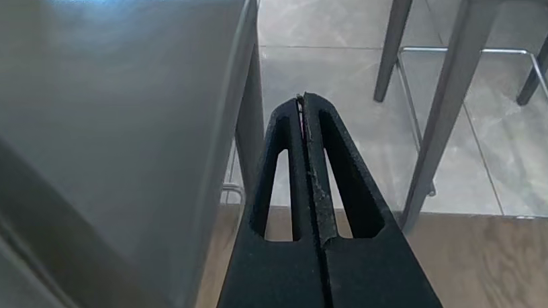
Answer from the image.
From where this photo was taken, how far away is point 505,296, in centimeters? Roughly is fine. 87 cm
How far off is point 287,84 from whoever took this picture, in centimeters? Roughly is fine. 129 cm
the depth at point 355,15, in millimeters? 1527 mm
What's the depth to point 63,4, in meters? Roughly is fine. 0.48 m
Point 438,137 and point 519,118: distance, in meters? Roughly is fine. 0.59 m
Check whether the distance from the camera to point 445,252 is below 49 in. yes
